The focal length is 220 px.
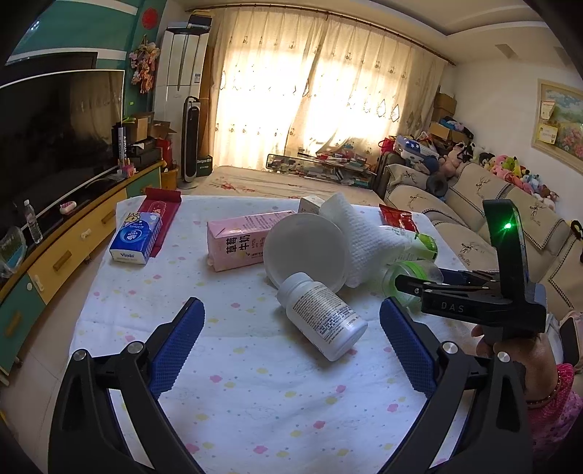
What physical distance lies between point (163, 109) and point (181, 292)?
2.422 meters

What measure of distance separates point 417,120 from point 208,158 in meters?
2.686

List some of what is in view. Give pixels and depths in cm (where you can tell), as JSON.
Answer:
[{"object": "red packet", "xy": [160, 212]}, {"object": "TV cabinet", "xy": [66, 248]}, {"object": "blue tissue pack", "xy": [137, 237], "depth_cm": 23.1}, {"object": "white pill bottle", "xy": [321, 315], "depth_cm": 17.5}, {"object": "pink milk carton", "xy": [237, 241], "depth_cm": 24.4}]

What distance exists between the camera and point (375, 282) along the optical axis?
284 millimetres

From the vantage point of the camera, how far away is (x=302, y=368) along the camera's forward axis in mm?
172

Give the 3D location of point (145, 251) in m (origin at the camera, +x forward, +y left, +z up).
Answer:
(0.232, 0.176, -0.013)

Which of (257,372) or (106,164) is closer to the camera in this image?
(257,372)

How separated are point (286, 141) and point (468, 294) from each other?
9.012 ft

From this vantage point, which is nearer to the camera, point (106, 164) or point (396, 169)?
point (106, 164)

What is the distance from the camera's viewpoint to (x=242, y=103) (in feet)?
7.456

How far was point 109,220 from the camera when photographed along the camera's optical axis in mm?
1165

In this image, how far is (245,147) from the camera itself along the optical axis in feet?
8.419

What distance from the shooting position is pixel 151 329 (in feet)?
0.562

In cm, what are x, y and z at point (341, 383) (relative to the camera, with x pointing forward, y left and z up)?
(16.3, -4.4, -12.4)

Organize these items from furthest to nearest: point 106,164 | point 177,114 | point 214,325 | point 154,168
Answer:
point 177,114
point 154,168
point 106,164
point 214,325

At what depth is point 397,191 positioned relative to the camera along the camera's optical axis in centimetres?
187.2

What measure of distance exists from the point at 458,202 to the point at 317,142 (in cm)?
177.6

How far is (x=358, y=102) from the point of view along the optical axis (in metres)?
2.256
